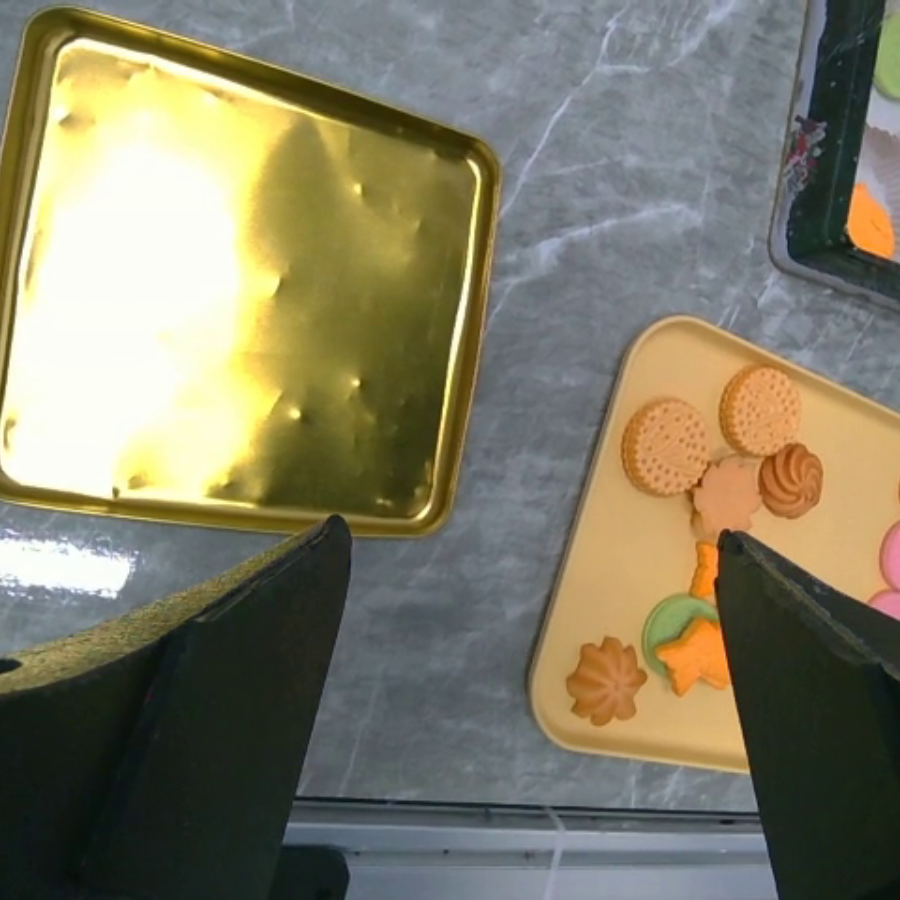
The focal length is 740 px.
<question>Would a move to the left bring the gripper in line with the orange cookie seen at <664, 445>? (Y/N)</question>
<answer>N</answer>
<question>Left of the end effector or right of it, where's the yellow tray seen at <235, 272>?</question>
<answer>Confirmed: left.</answer>
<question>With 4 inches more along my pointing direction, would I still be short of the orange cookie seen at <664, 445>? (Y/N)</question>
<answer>Y</answer>
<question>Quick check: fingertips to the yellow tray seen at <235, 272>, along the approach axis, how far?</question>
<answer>I'd say 156 millimeters.</answer>
